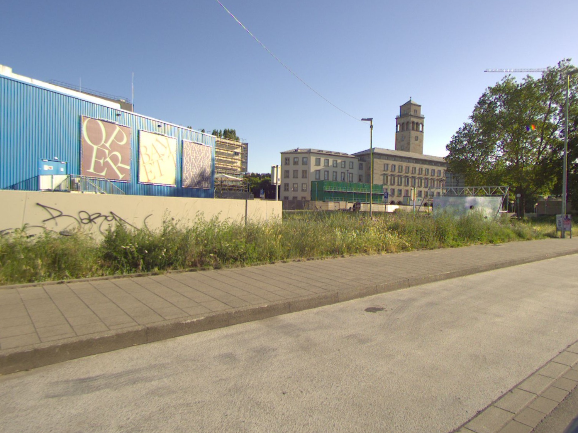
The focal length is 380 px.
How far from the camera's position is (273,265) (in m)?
7.88

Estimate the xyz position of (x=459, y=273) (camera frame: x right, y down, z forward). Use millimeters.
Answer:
(3790, 1211, 8510)

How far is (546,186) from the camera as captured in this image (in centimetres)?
6193

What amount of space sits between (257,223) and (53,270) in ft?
15.5

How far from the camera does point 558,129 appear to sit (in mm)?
53649

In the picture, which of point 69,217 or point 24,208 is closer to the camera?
point 24,208

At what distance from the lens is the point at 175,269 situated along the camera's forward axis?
6.90 meters

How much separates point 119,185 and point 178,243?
2592cm

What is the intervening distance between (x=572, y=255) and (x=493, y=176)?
48.8 m

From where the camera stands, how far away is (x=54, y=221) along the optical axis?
755 cm

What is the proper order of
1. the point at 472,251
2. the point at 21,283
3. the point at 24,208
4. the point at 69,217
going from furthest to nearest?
1. the point at 472,251
2. the point at 69,217
3. the point at 24,208
4. the point at 21,283

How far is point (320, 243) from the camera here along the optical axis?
9576 millimetres

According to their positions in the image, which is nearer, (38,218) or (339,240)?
(38,218)

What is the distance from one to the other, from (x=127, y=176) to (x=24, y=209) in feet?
84.7

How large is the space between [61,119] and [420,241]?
25.4 metres

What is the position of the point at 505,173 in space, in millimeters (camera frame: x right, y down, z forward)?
(34080, -6488, 60078)

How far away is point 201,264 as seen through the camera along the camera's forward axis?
24.5 feet

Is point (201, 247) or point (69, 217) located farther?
point (69, 217)

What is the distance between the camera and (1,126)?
76.0 ft

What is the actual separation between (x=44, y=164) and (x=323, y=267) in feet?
82.1

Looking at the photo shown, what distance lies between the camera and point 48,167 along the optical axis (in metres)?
25.9

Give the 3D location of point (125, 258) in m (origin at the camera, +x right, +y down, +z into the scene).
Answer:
(-2.90, 0.73, 6.79)

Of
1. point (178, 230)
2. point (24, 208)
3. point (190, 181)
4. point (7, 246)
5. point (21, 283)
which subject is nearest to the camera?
point (21, 283)
